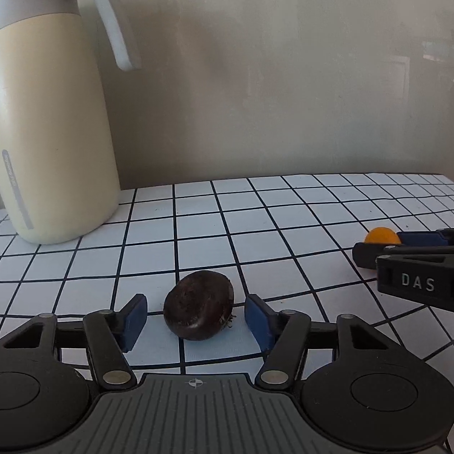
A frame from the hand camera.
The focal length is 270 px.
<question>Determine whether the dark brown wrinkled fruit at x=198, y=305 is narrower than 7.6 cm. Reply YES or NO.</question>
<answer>YES</answer>
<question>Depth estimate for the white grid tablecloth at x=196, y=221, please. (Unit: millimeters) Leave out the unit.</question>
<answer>260</answer>
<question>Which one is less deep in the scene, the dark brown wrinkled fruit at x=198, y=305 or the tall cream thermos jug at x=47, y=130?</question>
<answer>dark brown wrinkled fruit</answer>
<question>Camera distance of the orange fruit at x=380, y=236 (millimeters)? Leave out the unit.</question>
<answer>177</answer>
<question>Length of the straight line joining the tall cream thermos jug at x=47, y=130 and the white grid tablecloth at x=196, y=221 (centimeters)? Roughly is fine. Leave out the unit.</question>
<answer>16</answer>
